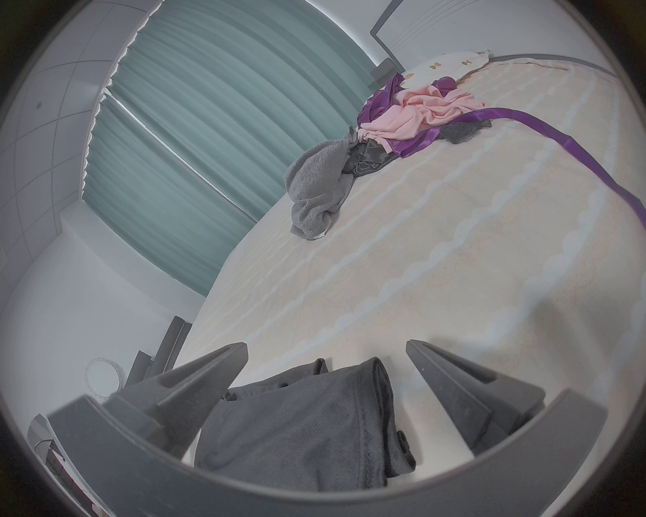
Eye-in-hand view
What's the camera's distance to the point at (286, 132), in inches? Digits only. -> 46.6
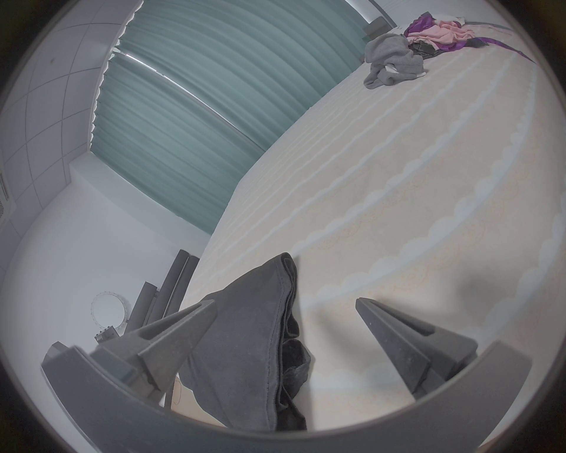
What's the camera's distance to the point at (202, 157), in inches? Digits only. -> 61.0
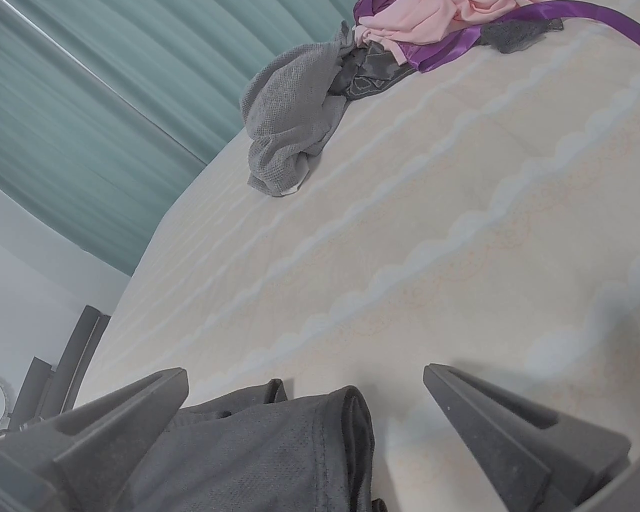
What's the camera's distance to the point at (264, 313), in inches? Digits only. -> 8.3
